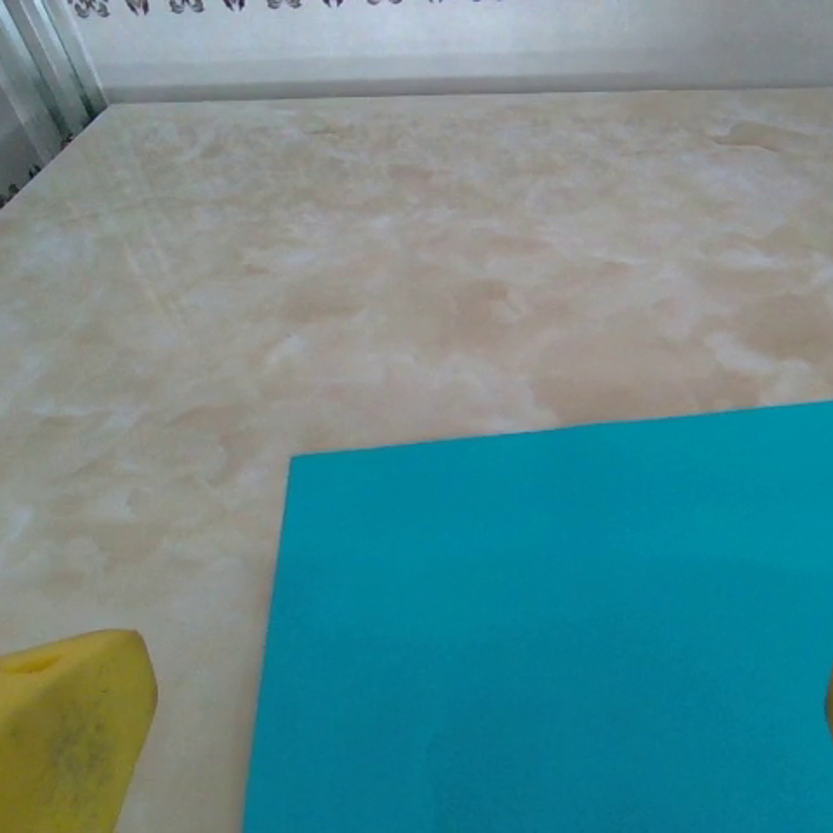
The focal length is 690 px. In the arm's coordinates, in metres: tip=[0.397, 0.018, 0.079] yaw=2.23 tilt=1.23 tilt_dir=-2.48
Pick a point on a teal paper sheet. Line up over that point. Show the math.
Teal paper sheet: pixel (573, 629)
Spot straight below the gripper: (496, 811)
Error right in the image ~ 0.020 m
Error up in the image ~ 0.040 m
Image right, in the arm's axes = (cos(yaw), sin(yaw)) = (cos(2.23), sin(2.23)) = (-0.612, 0.790)
Image up, in the arm's axes = (-sin(yaw), cos(yaw)) = (-0.790, -0.612)
Move = error right * image right + error up * image up = 0.020 * (-0.612, 0.790) + 0.040 * (-0.790, -0.612) = (-0.044, -0.009) m
Target = tip + move = (0.397, 0.018) + (-0.044, -0.009) = (0.353, 0.009) m
Length of the move = sqrt((-0.044)**2 + (-0.009)**2) = 0.045 m
Lined up before moving (within 0.02 m)? 0.045 >= 0.02, so no
